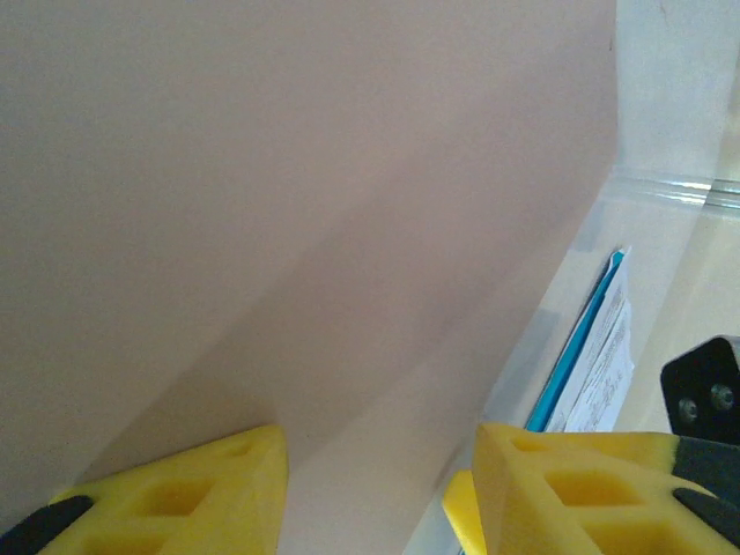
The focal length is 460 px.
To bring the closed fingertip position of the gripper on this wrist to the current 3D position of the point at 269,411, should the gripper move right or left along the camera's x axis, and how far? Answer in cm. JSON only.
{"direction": "left", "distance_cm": 2.1}

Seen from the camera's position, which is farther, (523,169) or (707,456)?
(523,169)

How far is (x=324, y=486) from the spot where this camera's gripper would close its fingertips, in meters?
0.027

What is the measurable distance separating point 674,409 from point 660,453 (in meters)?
0.109

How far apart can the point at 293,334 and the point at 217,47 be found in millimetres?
51

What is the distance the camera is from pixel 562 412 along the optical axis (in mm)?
283

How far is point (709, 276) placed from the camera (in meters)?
0.593

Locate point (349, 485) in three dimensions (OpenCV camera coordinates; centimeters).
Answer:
(-0.5, 5.5, 11.9)

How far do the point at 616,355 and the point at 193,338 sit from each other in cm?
39.1

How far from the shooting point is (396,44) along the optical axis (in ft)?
0.293

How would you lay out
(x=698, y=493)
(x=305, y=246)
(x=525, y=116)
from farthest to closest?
(x=525, y=116) → (x=305, y=246) → (x=698, y=493)

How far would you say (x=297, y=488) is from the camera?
103mm

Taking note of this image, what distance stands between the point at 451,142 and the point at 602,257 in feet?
0.611

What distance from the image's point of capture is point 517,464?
2.83 inches

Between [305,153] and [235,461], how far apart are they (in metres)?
0.053

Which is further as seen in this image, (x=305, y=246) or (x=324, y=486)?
(x=324, y=486)

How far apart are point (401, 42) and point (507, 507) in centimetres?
8.7

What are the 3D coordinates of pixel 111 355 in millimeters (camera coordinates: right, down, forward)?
(-37, 11, 64)

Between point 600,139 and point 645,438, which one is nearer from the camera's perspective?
point 645,438

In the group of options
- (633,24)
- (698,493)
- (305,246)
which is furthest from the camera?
(633,24)

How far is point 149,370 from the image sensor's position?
2.73 inches

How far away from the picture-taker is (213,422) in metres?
0.081

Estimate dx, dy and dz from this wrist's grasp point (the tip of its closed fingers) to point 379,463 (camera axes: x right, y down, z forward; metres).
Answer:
(0.001, 0.018, 0.034)

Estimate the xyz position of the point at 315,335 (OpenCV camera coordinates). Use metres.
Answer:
(-0.011, 0.012, 0.093)

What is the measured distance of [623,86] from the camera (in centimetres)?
20.2

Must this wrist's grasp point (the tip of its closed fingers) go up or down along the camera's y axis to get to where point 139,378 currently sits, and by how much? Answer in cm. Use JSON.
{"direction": "up", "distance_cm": 2.0}

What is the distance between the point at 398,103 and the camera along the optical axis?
94mm
